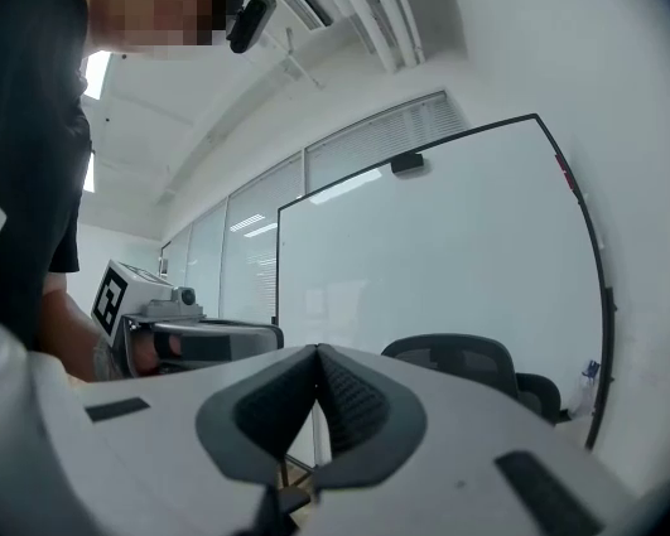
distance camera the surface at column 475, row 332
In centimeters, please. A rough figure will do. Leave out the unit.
46
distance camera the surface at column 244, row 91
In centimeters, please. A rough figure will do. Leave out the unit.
146
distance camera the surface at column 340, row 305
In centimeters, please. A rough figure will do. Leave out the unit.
71
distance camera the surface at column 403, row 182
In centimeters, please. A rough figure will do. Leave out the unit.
62
